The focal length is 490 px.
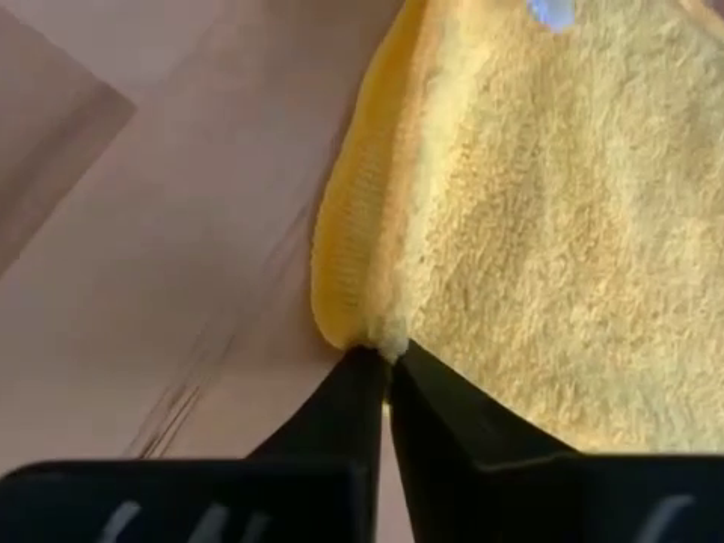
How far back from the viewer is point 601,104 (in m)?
0.14

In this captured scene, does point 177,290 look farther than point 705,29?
No

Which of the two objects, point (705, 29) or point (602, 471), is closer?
point (602, 471)

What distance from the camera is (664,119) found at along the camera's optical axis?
15.2 cm

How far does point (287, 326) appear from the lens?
4.17 inches

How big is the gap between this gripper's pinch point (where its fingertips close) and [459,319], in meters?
0.02

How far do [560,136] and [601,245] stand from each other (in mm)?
32

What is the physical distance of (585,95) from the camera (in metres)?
0.14

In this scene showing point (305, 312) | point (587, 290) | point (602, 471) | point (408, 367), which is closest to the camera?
point (602, 471)

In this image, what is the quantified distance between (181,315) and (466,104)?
86 mm

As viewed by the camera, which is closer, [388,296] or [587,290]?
[388,296]

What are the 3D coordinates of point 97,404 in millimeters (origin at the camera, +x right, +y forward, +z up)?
(-51, 91, -26)

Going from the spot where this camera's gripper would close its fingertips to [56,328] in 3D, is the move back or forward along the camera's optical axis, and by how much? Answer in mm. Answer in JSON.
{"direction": "back", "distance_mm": 21}

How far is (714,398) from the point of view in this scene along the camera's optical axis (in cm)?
14.9

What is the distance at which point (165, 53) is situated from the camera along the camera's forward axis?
0.10 m

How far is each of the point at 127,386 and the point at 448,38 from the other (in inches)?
4.27

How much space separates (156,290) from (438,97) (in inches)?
3.12

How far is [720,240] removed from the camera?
157 mm

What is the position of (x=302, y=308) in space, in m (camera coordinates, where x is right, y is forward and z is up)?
(-0.013, 0.108, -0.008)

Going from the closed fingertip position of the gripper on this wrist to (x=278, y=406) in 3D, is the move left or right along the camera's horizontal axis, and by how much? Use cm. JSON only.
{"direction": "left", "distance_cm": 2.3}

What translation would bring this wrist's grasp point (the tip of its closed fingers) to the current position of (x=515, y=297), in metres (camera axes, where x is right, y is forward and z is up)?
(0.033, 0.017, 0.012)

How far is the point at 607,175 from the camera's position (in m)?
0.14

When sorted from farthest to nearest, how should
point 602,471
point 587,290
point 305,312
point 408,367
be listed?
point 587,290
point 305,312
point 408,367
point 602,471

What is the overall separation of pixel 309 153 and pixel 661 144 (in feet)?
0.36

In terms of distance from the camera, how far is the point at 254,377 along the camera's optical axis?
102 mm

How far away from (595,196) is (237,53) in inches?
4.01

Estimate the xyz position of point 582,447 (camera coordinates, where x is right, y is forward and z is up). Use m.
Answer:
(0.057, 0.129, -0.046)
